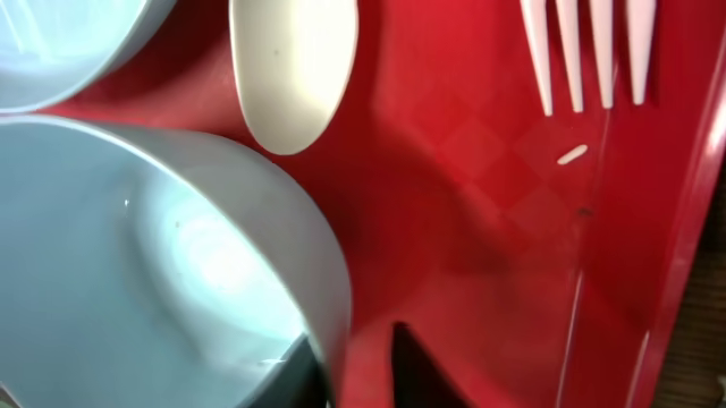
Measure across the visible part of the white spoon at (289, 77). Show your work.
Actual size: about 2.9 cm
Opposite edges: (236, 77), (348, 77)
Size in pixels = 348 - 236 = 112 px
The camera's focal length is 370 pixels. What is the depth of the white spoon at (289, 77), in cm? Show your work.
Depth = focal length * actual size / size in pixels = 370 * 2.9 / 112 = 9.6 cm
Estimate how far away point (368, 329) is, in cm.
12.6
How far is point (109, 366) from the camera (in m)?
0.129
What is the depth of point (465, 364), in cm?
11.9
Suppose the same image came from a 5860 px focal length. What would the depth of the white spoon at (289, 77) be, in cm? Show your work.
Depth = focal length * actual size / size in pixels = 5860 * 2.9 / 112 = 151.7 cm
